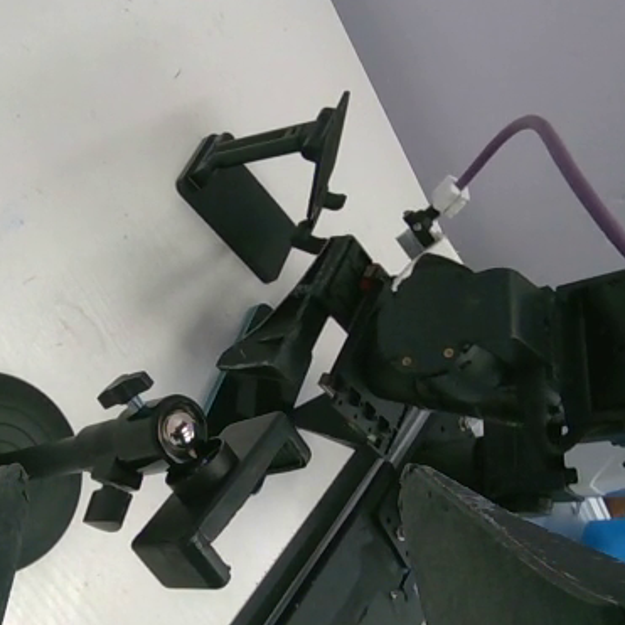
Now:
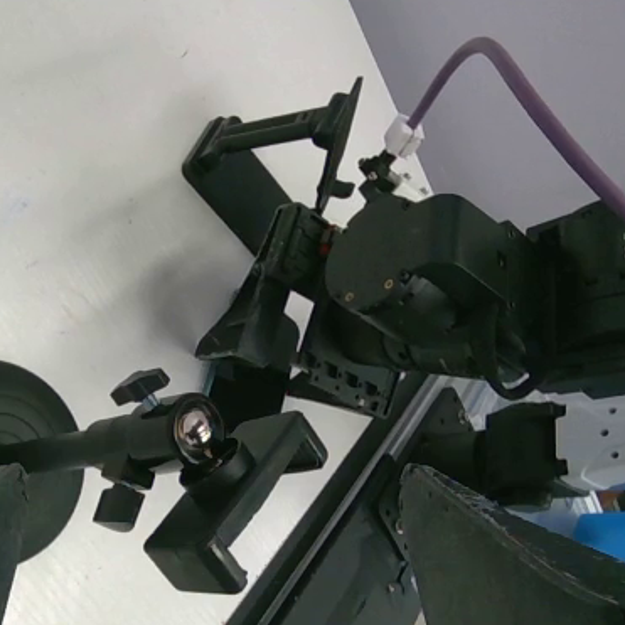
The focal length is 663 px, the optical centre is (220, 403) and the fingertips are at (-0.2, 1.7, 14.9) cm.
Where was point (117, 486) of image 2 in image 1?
[105, 487]
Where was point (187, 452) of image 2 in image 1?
[172, 452]
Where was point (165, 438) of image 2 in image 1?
[150, 439]
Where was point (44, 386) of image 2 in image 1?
[42, 397]
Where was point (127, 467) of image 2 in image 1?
[115, 469]
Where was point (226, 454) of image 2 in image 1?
[210, 453]
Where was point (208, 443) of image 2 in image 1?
[191, 443]
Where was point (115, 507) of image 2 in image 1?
[104, 508]
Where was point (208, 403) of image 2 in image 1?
[191, 404]
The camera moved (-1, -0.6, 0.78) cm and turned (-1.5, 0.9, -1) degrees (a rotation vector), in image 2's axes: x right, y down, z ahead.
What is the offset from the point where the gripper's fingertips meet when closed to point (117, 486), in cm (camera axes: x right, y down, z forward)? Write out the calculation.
In image 1: (105, 487)
Lens distortion: small
Without the rotation = (105, 487) rotated by (1.5, -0.9, 1) degrees = (93, 468)
Shift in x = 93 - 117 = -24 px
Pixels from centre = 93 - 220 = -127 px
Depth = (focal length * move right - pixels from centre * move ahead) / shift = (663 * (-1) - (-127) * 0.78) / (-24) = (-663 - (-99.06)) / (-24) = -563.94 / (-24) = 23.5 cm
Right of the camera = (x - centre x) * depth / focal length = (117 - 220) * 23.5 / 663 = -3.7 cm
Down from the camera = (y - centre y) * depth / focal length = (486 - 403) * 23.5 / 663 = 2.9 cm
From the fingertips = (right, down, depth) - fingertips = (-3.7, 2.9, 23.5) - (-0.2, 1.7, 14.9) = (-3.5, 1.2, 8.6) cm
Is that point where the fingertips would close? no
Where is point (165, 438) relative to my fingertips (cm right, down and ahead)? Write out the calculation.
In image 1: (150, 439)
Lens distortion: small
Without the rotation = (150, 439) rotated by (1.5, -0.9, 1) degrees = (139, 420)
Shift in x = 139 - 165 = -26 px
Pixels from centre = 139 - 220 = -81 px
Depth = (focal length * move right - pixels from centre * move ahead) / shift = (663 * (-1) - (-81) * 0.78) / (-26) = (-663 - (-63.18)) / (-26) = -599.82 / (-26) = 23.1 cm
Right of the camera = (x - centre x) * depth / focal length = (165 - 220) * 23.1 / 663 = -1.9 cm
Down from the camera = (y - centre y) * depth / focal length = (438 - 403) * 23.1 / 663 = 1.2 cm
From the fingertips = (right, down, depth) - fingertips = (-1.9, 1.2, 23.1) - (-0.2, 1.7, 14.9) = (-1.7, -0.5, 8.2) cm
Is that point where the fingertips would close? no
